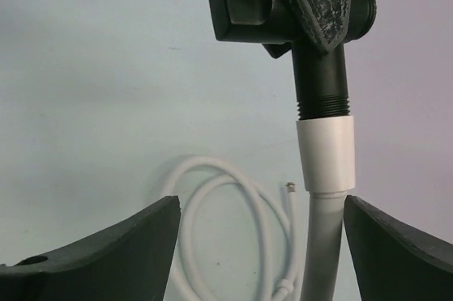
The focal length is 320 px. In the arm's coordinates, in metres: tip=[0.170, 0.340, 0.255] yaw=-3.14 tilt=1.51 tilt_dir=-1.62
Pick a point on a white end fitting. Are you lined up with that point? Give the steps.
White end fitting: pixel (326, 138)
Spot straight below the gripper: (260, 201)
Error right in the image: about -0.010 m (measured parallel to the ground, though from here the point appears right of the landing spot)
Error up in the image: about 0.005 m
Image right, in the arm's axes = (cos(yaw), sin(yaw)) = (cos(-3.14), sin(-3.14)) = (-1.000, -0.002)
Image up, in the arm's axes = (-sin(yaw), cos(yaw)) = (0.002, -1.000)
Move = error right * image right + error up * image up = -0.010 * (-1.000, -0.002) + 0.005 * (0.002, -1.000) = (0.010, -0.005) m
Target = tip + move = (0.170, 0.340) + (0.010, -0.005) = (0.180, 0.335) m
Distance to move = sqrt(0.010^2 + (-0.005)^2) = 0.011 m
Lined up (within 0.02 m)? 0.011 < 0.02, so yes
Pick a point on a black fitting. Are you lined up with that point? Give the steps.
Black fitting: pixel (321, 82)
Spot straight below the gripper: (260, 201)
Error right in the image: about -0.022 m (measured parallel to the ground, though from here the point appears right of the landing spot)
Error up in the image: about 0.020 m
Image right, in the arm's axes = (cos(yaw), sin(yaw)) = (cos(-3.14), sin(-3.14)) = (-1.000, -0.002)
Image up, in the arm's axes = (-sin(yaw), cos(yaw)) = (0.002, -1.000)
Move = error right * image right + error up * image up = -0.022 * (-1.000, -0.002) + 0.020 * (0.002, -1.000) = (0.022, -0.020) m
Target = tip + move = (0.170, 0.340) + (0.022, -0.020) = (0.192, 0.320) m
Distance to move = sqrt(0.022^2 + (-0.020)^2) = 0.030 m
Lined up (within 0.02 m)? 0.030 >= 0.02, so no
